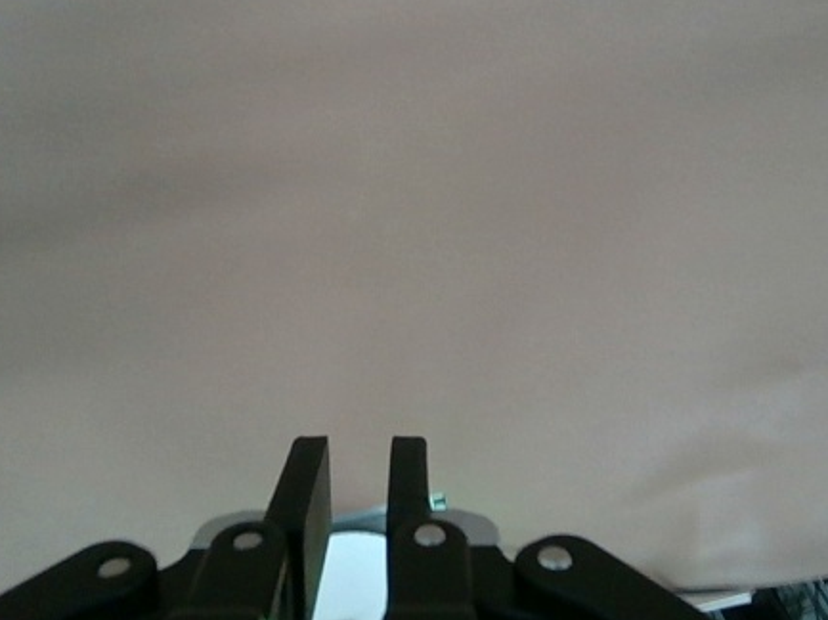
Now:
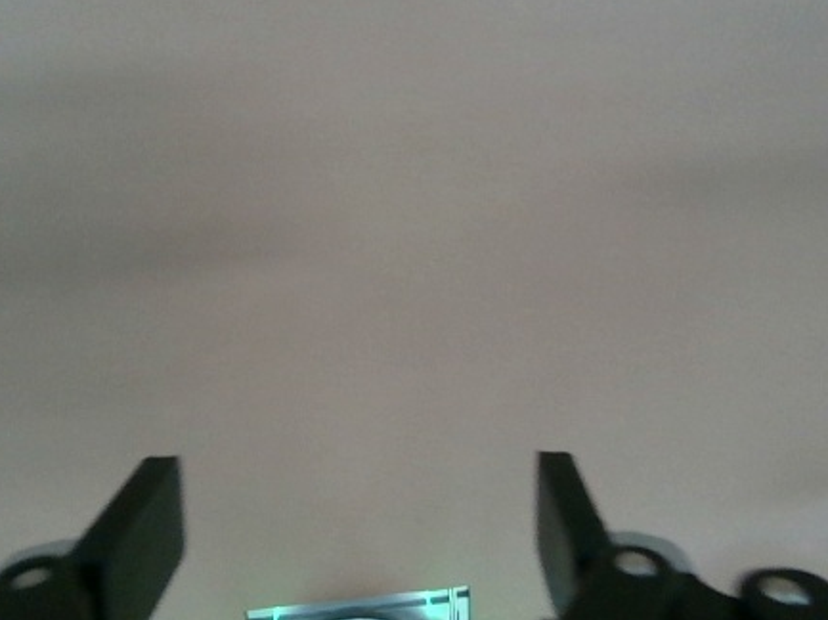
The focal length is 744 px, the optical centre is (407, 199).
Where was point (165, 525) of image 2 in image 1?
on the gripper
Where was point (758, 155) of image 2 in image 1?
[689, 55]
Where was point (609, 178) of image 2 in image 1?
[535, 94]
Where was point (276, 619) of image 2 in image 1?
hidden
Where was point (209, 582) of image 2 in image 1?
[196, 514]
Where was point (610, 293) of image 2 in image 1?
[550, 209]
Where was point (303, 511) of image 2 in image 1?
[274, 443]
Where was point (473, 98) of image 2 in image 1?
[383, 27]
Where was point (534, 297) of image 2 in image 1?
[473, 220]
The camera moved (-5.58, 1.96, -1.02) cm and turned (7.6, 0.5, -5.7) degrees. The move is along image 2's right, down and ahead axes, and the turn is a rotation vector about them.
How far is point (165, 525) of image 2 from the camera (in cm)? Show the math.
In image 1: it moves with the camera, so can't triangulate
Estimated depth ≈ 14.8 cm
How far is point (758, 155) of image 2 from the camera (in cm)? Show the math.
In image 1: (689, 55)
Lens distortion: small
Corrected for the turn = (689, 55) rotated by (-7.6, -0.5, 5.7) degrees = (686, 183)
Shift in x = 686 - 758 = -72 px
Pixels from centre = 686 - 407 = 279 px
Depth = (focal length · move right - pixels from centre · move ahead) / shift = (744 · (-5.58) - 279 · (-1.02)) / (-72) = (-4151.52 - (-284.58)) / (-72) = -3866.94 / (-72) = 53.7 cm
